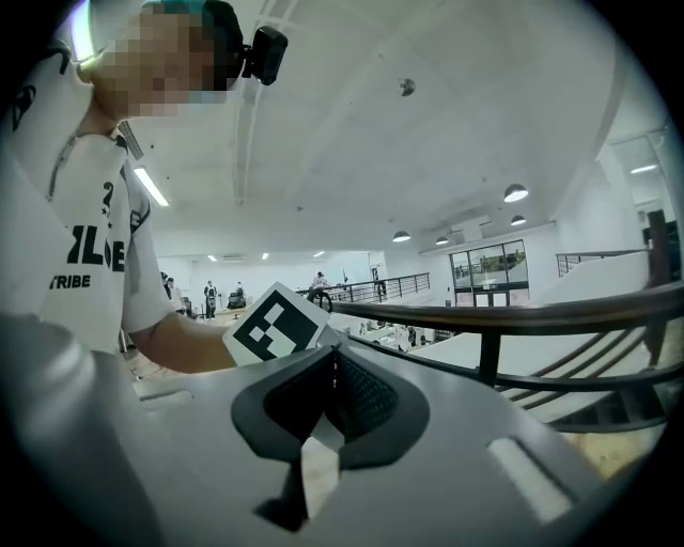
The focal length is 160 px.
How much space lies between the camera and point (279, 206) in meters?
4.005

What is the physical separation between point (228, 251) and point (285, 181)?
8.122 feet

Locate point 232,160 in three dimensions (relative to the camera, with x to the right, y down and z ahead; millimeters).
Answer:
(-1842, -1874, 2193)

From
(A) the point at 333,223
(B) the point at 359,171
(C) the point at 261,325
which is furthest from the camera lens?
(A) the point at 333,223

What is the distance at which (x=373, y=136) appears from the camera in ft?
7.485

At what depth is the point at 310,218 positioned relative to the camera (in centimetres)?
445.6

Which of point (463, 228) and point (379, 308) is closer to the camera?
point (379, 308)

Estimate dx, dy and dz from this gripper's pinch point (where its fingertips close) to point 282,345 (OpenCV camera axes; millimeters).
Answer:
(-42, 14, 22)

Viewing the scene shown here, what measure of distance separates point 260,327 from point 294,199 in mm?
4407

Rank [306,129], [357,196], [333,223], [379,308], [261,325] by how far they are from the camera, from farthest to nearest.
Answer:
1. [333,223]
2. [357,196]
3. [306,129]
4. [379,308]
5. [261,325]

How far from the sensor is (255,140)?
2.030 meters

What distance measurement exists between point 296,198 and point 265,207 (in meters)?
0.857

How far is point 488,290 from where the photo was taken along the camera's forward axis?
493.0 centimetres

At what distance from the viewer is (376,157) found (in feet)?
9.172

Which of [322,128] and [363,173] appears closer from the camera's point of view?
[322,128]

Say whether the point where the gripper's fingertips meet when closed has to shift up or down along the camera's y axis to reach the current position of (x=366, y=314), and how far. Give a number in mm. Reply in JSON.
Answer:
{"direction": "down", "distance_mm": 195}

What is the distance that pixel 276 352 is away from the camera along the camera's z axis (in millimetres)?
124

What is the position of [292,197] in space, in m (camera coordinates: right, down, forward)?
(-1.184, -1.831, 3.854)

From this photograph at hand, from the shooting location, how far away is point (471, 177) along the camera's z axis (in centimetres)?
313.4

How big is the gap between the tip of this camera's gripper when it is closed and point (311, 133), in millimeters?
3055

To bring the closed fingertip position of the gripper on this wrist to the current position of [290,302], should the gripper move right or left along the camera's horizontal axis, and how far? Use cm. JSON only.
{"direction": "left", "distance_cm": 3.9}

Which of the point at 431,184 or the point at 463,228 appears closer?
the point at 431,184

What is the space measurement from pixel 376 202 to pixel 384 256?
2.271 m

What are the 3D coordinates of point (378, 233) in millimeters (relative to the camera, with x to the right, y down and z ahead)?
(1414, -1237, 5509)

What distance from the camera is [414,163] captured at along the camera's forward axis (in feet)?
9.637

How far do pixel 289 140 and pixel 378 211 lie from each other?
11.335 ft

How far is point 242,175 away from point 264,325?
141.17 inches
